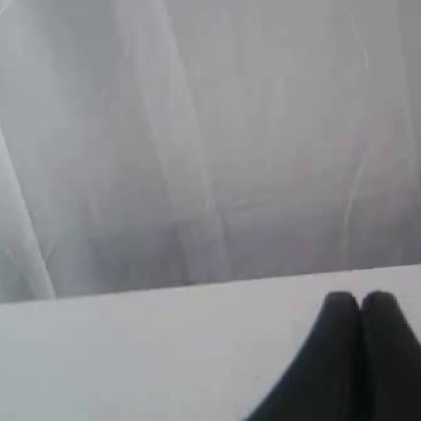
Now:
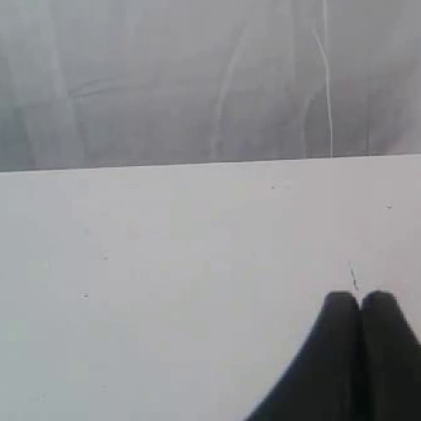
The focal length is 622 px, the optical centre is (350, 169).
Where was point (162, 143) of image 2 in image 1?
[297, 251]
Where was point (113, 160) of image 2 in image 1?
[254, 268]
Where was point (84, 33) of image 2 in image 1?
[229, 158]
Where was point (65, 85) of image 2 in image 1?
[213, 204]
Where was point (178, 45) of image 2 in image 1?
[309, 161]
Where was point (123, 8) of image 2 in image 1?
[262, 133]
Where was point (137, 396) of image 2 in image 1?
out of view
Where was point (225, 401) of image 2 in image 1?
out of view
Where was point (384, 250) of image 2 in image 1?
out of view
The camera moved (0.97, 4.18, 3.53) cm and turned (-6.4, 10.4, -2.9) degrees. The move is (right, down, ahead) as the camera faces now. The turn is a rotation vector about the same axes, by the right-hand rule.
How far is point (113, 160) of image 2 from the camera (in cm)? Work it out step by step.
In image 1: (254, 268)
Lens distortion: small
Without the rotation = (254, 268) rotated by (6.4, -10.4, 2.9) degrees = (132, 192)
Shift in y = 192 - 160 = 32 px
Pixels from centre = 192 - 169 = 23 px
Depth = (focal length * move down - pixels from centre * move ahead) / shift = (622 * 4.18 - 23 * 3.53) / 32 = (2599.96 - 81.19) / 32 = 2518.77 / 32 = 78.7 cm
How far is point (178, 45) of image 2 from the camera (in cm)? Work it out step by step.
In image 1: (309, 161)
Lens distortion: small
Without the rotation = (309, 161) rotated by (6.4, -10.4, 2.9) degrees = (194, 85)
Shift in y = 85 - 45 = 40 px
Pixels from centre = 85 - 169 = -84 px
Depth = (focal length * move down - pixels from centre * move ahead) / shift = (622 * 4.18 - (-84) * 3.53) / 40 = (2599.96 - (-296.52)) / 40 = 2896.48 / 40 = 72.4 cm
